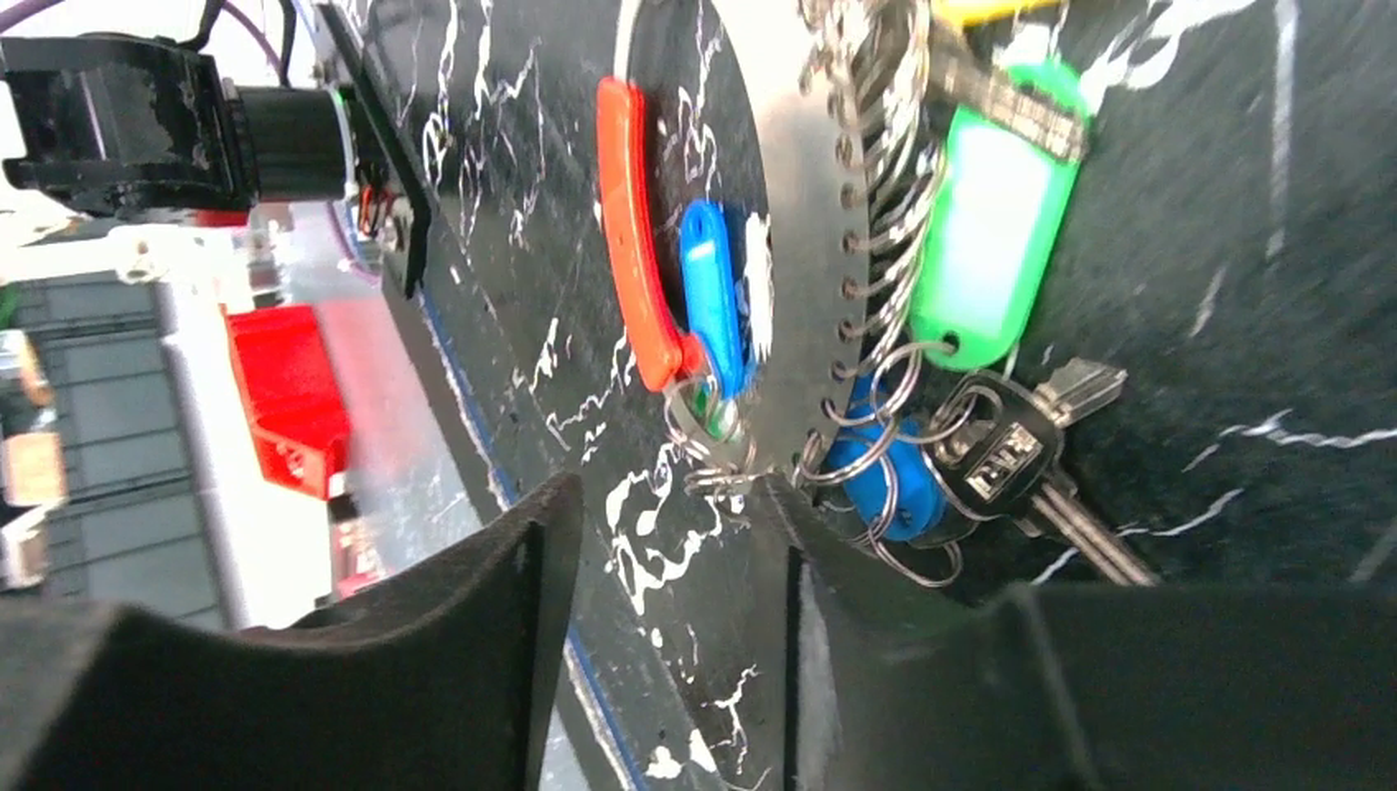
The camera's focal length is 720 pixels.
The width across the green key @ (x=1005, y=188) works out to 2.0 centimetres.
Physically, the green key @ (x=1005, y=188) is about 3.9 centimetres in length.
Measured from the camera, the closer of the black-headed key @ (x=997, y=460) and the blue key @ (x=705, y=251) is the black-headed key.
